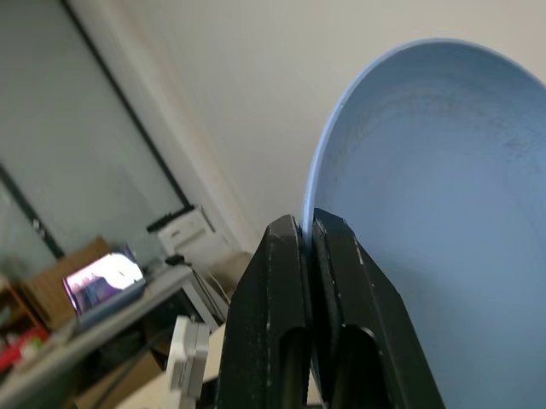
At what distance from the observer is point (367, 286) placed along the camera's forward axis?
0.066m

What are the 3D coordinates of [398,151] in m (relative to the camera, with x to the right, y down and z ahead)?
(0.051, -0.021, 0.133)

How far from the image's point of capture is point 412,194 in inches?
5.21

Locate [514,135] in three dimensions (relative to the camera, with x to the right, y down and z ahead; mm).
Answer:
(118, -33, 161)

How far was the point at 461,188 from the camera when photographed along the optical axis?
147mm

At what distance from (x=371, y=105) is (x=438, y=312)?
0.080 metres

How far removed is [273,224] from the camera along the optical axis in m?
0.083

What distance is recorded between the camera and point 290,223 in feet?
0.274

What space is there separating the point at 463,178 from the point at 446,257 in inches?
1.62

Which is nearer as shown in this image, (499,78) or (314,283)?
(314,283)

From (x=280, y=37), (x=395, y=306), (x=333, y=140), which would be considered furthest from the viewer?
(x=280, y=37)

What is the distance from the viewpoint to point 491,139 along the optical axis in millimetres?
159

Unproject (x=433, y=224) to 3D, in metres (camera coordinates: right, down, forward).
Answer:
(0.065, 0.008, 0.133)

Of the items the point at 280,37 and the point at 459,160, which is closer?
the point at 459,160

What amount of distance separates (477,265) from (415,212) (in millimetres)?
36

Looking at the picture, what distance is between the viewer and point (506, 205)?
0.518ft

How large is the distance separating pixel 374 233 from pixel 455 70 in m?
0.081

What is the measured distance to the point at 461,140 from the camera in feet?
0.498

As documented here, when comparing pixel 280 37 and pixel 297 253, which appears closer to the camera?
pixel 297 253

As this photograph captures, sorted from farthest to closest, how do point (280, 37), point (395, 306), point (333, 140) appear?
point (280, 37), point (333, 140), point (395, 306)

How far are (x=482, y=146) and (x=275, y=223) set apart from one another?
0.127 metres

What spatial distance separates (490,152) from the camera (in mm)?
159

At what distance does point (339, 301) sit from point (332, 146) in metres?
0.062
